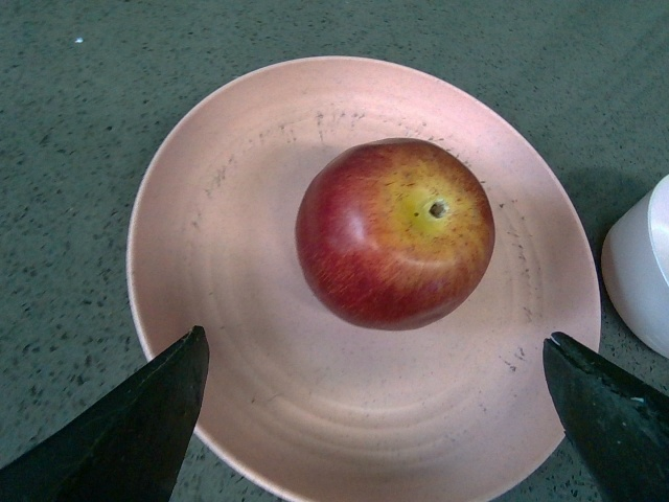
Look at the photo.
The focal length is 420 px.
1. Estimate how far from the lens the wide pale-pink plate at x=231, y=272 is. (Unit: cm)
Approximately 19 centimetres.
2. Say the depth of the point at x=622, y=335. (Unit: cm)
The point at x=622, y=335 sits about 24 centimetres away.
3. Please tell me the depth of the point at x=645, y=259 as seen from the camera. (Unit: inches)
That's 8 inches.
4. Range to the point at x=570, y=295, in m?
The point at x=570, y=295 sits about 0.21 metres away.
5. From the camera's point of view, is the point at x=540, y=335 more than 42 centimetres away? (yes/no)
No
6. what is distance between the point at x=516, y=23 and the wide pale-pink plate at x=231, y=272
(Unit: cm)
Somewhere around 31 centimetres.
